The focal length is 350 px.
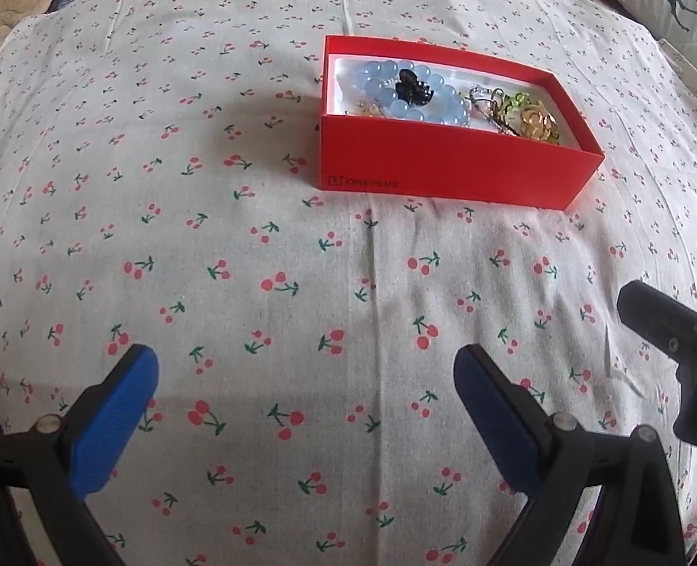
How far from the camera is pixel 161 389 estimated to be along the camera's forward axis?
14.5 centimetres

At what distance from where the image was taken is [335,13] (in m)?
0.30

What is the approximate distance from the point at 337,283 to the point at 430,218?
67mm

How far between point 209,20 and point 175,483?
411 mm

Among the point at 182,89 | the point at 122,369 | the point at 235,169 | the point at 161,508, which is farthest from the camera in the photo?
the point at 182,89

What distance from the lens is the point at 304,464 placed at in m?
0.14

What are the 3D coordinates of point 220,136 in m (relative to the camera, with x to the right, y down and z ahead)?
(-0.084, -0.097, 0.209)

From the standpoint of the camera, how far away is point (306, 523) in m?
0.12

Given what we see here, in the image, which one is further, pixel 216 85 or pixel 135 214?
pixel 216 85

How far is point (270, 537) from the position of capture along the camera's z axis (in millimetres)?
120

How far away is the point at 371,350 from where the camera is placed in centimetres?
16.3

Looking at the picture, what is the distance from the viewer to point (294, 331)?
6.49 inches

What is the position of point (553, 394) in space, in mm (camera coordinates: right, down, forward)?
(109, 61, 157)

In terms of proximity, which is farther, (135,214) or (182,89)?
(182,89)

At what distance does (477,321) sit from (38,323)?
252 millimetres

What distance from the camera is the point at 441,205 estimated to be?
203mm

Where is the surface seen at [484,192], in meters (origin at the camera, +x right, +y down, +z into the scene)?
(0.085, -0.054, 0.203)

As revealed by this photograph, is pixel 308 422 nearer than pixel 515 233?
Yes

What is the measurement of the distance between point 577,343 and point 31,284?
336 mm

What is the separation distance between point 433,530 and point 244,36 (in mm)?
386

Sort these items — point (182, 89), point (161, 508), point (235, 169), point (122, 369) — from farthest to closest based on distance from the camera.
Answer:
point (182, 89)
point (235, 169)
point (161, 508)
point (122, 369)

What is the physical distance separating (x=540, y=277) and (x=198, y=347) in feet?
0.63

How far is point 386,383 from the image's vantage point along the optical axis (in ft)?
0.51
